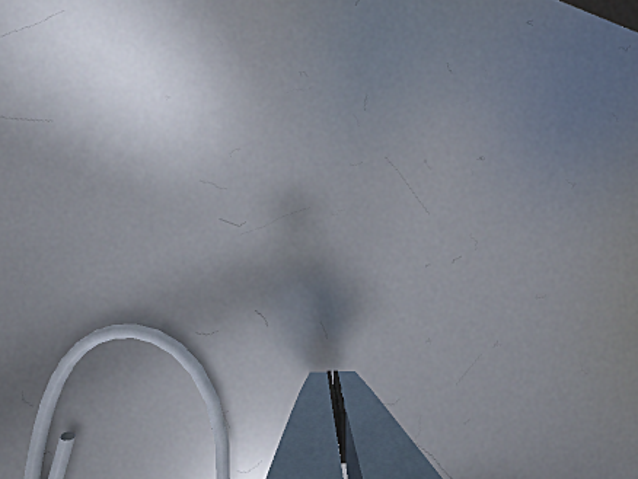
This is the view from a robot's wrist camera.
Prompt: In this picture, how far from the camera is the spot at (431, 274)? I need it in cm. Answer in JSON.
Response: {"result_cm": 16.9}

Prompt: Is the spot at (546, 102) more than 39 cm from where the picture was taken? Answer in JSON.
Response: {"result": false}

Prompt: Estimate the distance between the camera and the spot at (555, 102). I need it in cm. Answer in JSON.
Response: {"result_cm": 16.6}

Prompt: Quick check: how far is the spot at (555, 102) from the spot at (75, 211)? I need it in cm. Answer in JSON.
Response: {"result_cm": 22.4}

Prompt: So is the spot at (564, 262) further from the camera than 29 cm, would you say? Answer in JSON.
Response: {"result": false}

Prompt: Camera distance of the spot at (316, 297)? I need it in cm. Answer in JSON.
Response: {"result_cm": 16.5}

